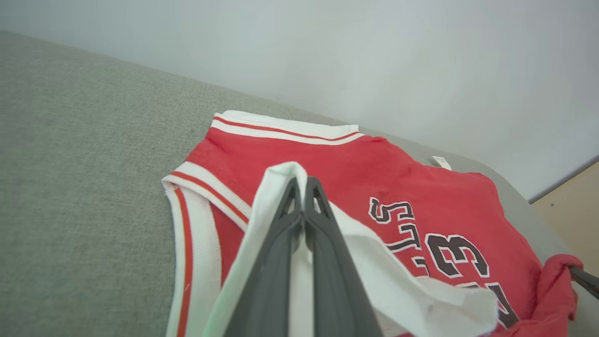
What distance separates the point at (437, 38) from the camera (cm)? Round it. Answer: The point at (437, 38) sits about 44 cm away.
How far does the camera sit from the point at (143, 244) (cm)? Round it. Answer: I'd say 12 cm.
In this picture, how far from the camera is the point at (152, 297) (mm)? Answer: It's about 102 mm away.
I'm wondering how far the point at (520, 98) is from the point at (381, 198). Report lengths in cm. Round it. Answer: About 68 cm, straight-line.
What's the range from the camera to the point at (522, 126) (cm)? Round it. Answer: 68 cm, roughly.
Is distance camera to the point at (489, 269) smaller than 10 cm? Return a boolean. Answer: False
